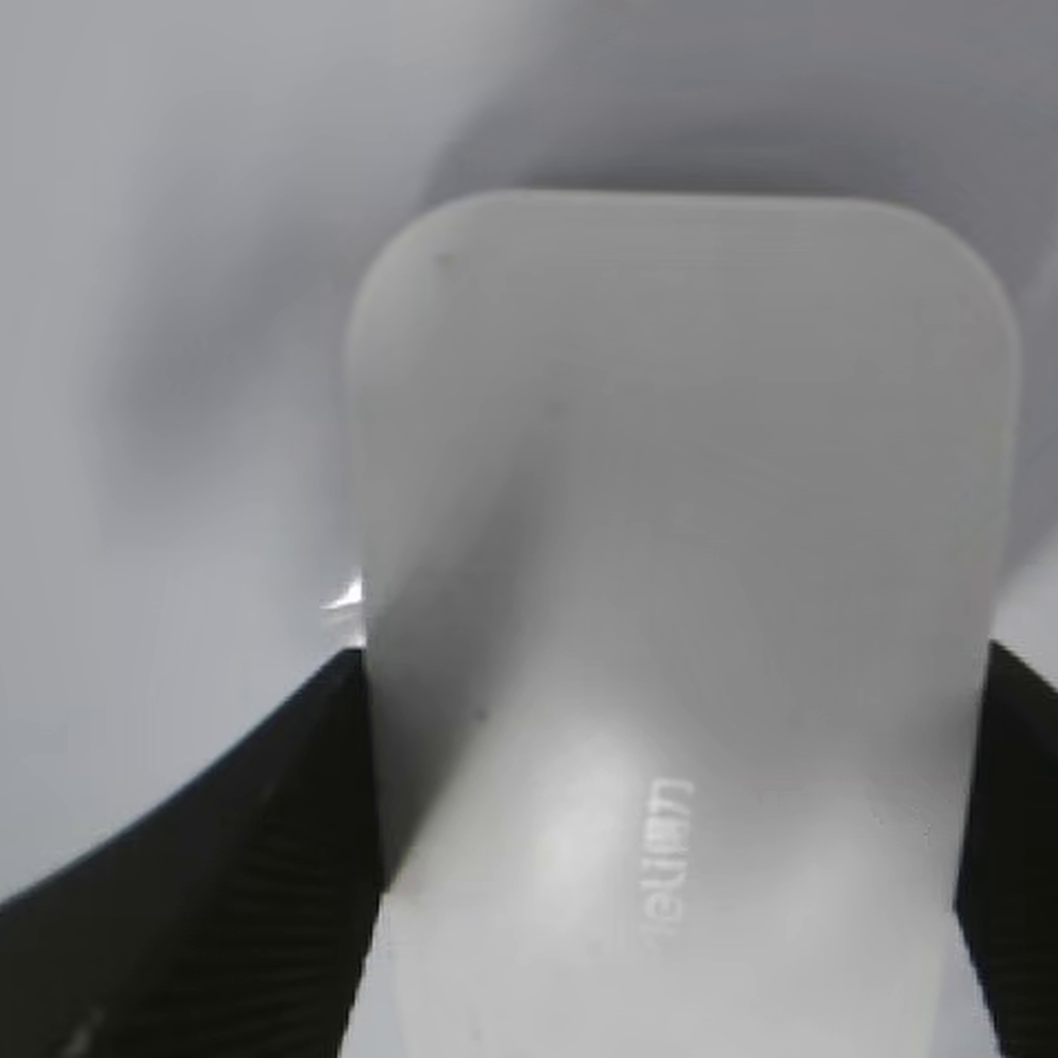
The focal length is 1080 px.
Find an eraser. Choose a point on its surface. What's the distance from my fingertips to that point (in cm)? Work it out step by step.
Where the fingertips would meet: at (666, 715), depth ≈ 12.1 cm
Eraser: at (673, 508), depth ≈ 10.1 cm
Forward = object depth - fingertip depth = 10.1 - 12.1 = -2.0 cm
Right of the fingertips ≈ 0.1 cm
Down from the fingertips ≈ -2.4 cm
Total distance = √(forward² + right² + down²) = √((-2.0)² + 0.1² + (-2.4)²) = 3.1 cm
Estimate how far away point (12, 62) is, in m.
0.12
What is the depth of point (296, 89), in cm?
12.5
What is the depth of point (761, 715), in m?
0.11
